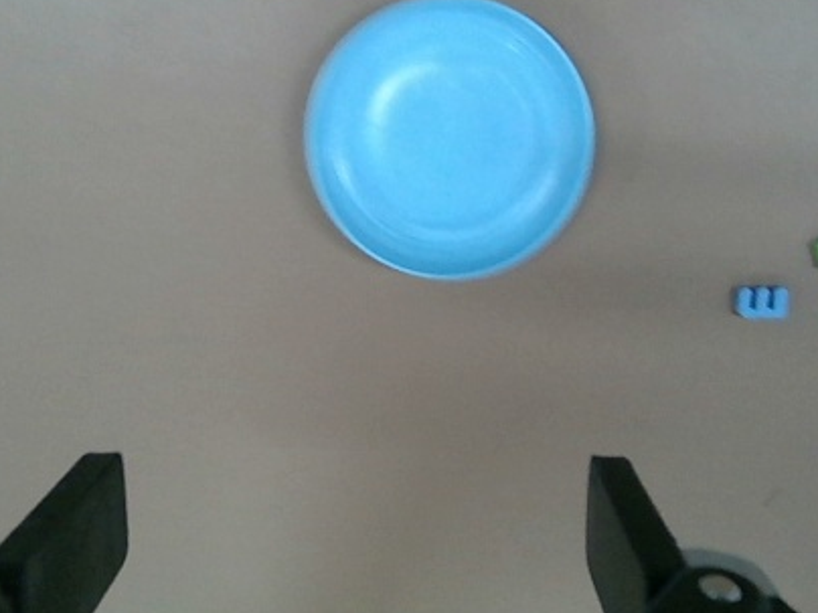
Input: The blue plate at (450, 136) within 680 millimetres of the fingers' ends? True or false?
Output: true
